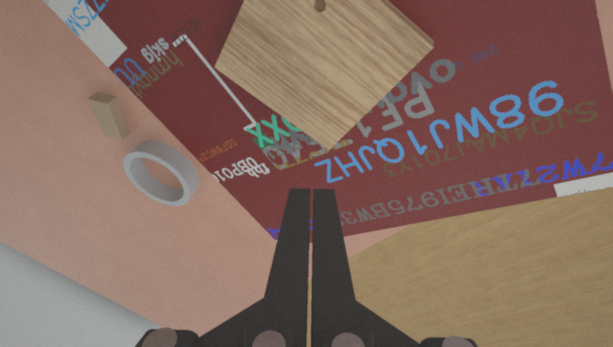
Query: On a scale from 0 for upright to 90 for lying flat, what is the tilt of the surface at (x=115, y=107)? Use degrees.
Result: 0
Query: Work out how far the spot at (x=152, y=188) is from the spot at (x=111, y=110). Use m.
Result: 0.123
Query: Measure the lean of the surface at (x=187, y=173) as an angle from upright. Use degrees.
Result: 0
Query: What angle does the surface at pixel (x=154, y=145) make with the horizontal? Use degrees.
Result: 90
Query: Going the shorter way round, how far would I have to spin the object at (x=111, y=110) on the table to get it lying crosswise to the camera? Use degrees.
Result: 85
